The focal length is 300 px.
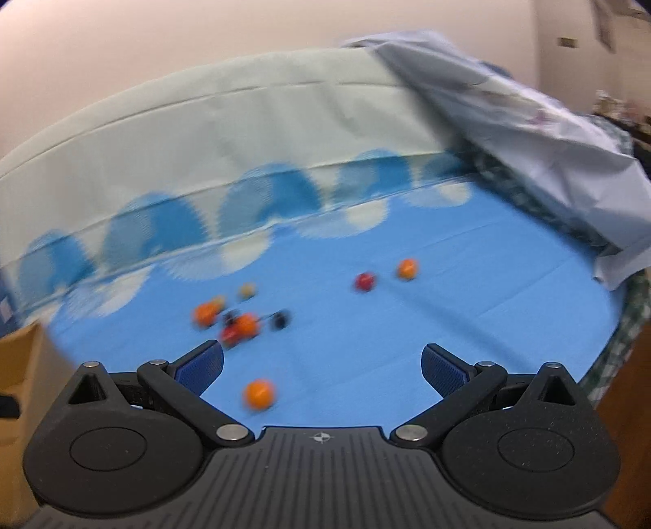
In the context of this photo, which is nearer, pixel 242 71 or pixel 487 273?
pixel 487 273

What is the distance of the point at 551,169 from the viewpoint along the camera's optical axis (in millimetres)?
576

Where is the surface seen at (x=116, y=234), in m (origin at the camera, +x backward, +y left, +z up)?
(-0.589, 0.483, 0.089)

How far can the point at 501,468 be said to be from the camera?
4.0 centimetres

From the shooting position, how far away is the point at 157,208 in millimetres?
617

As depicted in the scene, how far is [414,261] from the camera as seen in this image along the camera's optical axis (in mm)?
568

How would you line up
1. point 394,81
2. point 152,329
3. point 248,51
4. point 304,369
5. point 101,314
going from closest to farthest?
point 304,369 < point 152,329 < point 101,314 < point 248,51 < point 394,81

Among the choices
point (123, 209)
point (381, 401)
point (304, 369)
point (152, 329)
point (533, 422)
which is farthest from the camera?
point (123, 209)

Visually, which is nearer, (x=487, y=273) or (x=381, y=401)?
(x=381, y=401)

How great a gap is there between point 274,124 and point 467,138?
61.4 centimetres

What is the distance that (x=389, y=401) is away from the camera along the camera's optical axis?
0.339 metres

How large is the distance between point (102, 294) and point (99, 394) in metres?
0.671

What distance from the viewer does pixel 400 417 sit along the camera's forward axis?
318mm

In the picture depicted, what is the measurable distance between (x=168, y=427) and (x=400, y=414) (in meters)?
0.324

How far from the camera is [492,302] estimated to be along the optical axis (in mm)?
449

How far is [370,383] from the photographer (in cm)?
36.4

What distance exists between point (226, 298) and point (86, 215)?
416 millimetres

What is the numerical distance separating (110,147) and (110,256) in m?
0.259

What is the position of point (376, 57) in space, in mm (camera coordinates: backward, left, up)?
(-697, -153, 610)

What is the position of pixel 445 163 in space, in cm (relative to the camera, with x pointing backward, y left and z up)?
(-86.4, -38.6, 34.3)

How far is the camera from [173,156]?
599 millimetres

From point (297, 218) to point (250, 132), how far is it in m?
0.243
